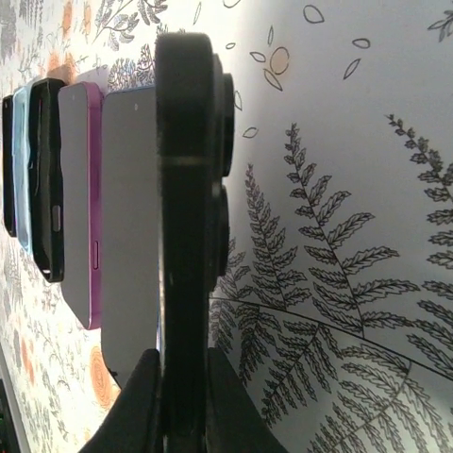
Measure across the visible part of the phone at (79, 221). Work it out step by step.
Actual span ~ 14.5 cm
Opposite edges: (79, 82), (79, 319)
Span in the image = 319 - 82 = 237 px
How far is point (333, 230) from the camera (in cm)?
10.0
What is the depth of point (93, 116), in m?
0.215
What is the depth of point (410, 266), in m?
0.084
